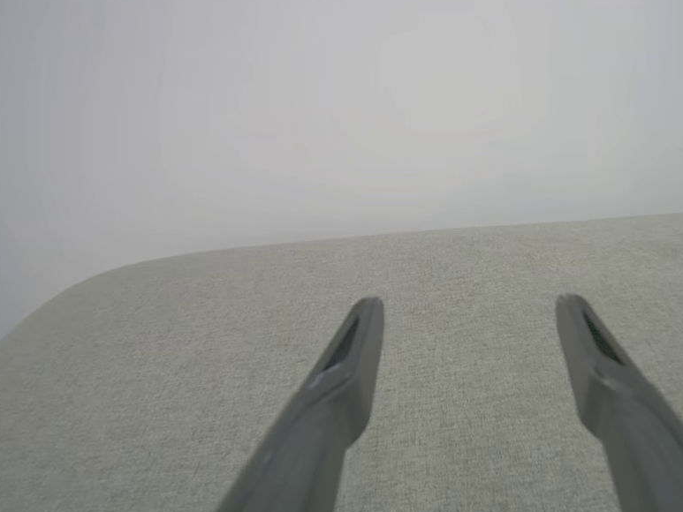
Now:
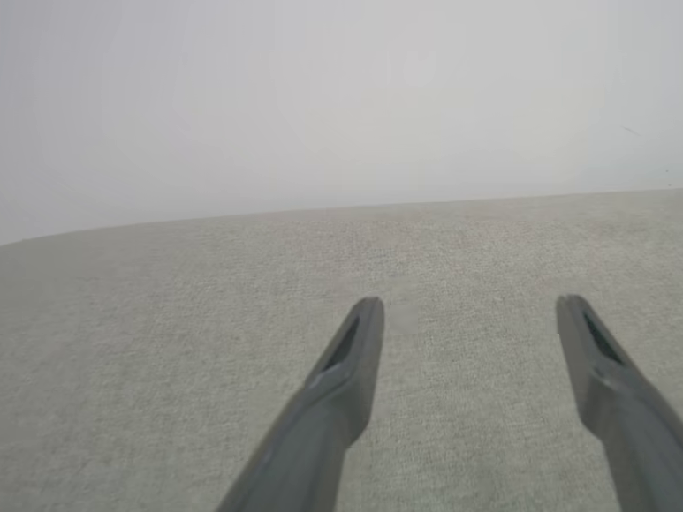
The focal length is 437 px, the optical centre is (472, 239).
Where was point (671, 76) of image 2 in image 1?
out of view
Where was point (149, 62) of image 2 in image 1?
[250, 106]
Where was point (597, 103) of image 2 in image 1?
[654, 127]
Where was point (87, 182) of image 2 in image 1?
[193, 210]
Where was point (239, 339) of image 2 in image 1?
hidden
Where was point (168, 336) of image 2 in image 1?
[284, 346]
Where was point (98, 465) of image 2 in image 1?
[240, 452]
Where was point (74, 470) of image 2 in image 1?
[221, 456]
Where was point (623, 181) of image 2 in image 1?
[681, 201]
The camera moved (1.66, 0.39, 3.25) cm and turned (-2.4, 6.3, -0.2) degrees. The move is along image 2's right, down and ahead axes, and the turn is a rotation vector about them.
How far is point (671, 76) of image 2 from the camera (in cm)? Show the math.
Match in image 1: out of view, so can't triangulate
Estimated depth ≈ 60.5 cm
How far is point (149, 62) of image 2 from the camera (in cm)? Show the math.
Match in image 1: (250, 106)
Lens distortion: too large to triangulate
Estimated depth ≈ 43.6 cm
